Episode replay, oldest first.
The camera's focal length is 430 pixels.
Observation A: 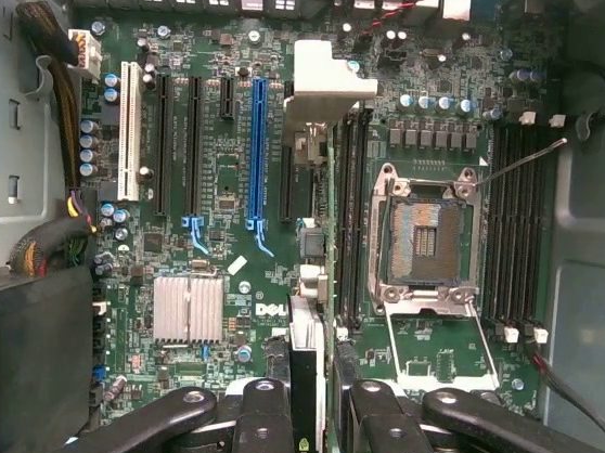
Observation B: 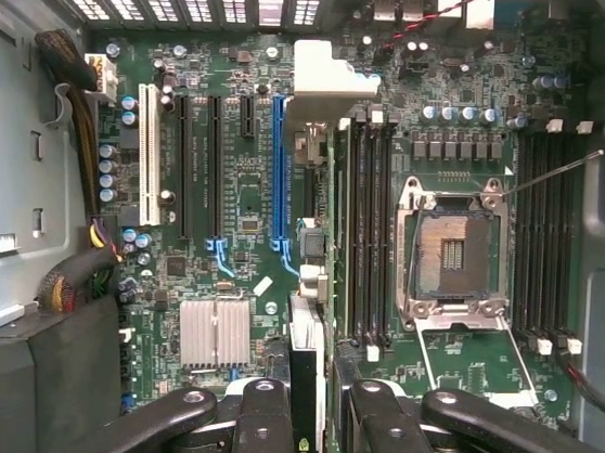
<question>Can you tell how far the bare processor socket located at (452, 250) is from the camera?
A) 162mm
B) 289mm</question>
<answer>B)</answer>
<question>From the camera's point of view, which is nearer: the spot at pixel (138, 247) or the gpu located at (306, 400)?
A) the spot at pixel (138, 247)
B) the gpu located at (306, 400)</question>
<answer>B)</answer>
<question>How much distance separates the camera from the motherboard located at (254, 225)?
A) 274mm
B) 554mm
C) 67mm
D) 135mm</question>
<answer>A)</answer>
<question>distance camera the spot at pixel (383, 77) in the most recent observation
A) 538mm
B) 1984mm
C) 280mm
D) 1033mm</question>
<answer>C)</answer>
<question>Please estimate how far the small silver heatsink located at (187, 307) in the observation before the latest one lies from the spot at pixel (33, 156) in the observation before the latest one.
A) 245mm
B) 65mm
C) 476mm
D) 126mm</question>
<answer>D)</answer>
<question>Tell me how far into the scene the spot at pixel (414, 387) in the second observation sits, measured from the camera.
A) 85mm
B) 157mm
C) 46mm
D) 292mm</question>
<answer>D)</answer>
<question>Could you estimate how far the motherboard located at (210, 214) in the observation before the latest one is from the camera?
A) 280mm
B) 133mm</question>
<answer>A)</answer>
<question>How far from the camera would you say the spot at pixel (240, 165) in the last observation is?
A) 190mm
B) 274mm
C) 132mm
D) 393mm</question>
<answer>B)</answer>
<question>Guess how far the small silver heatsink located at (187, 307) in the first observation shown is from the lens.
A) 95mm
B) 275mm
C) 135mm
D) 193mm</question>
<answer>B)</answer>
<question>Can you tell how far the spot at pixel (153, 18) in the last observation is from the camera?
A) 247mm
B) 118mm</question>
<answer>A)</answer>
